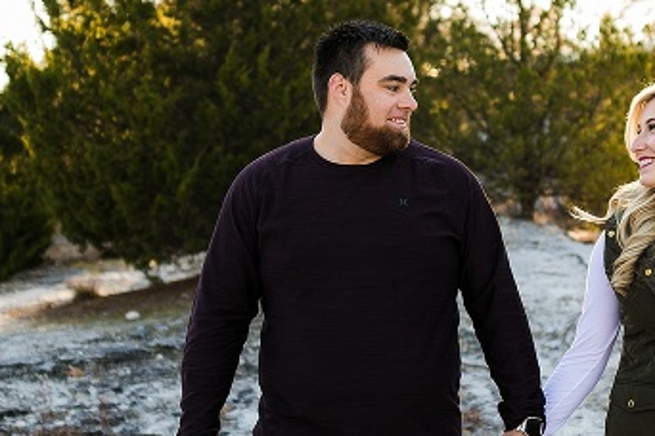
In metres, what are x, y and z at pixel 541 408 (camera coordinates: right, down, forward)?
(0.62, 0.55, 3.10)

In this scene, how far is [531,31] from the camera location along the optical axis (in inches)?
526

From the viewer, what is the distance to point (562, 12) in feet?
43.4

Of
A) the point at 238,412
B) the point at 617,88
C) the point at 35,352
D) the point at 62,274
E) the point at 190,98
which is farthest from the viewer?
the point at 62,274

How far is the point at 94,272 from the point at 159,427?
878 cm

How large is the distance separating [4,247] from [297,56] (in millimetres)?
5822

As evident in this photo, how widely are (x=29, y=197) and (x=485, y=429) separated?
373 inches

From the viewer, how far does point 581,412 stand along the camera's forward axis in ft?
24.5

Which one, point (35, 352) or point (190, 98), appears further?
point (190, 98)

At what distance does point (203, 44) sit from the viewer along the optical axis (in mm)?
10928

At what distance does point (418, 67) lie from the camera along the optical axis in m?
12.3

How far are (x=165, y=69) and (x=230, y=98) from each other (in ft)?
2.87

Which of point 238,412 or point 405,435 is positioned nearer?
point 405,435

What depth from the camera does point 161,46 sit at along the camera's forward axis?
10852mm

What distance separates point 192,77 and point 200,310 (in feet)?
26.9

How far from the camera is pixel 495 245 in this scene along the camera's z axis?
3156 mm

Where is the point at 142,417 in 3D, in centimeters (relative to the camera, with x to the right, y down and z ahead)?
(-125, 136, 748)

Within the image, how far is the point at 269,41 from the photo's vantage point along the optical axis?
35.9 feet

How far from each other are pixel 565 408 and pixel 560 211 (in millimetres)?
12336

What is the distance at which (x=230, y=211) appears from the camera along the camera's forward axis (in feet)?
10.2

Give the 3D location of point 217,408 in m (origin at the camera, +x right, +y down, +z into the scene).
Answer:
(-0.31, 0.54, 3.09)

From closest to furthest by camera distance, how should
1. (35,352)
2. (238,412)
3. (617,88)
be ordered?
(238,412)
(35,352)
(617,88)

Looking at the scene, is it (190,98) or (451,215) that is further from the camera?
(190,98)
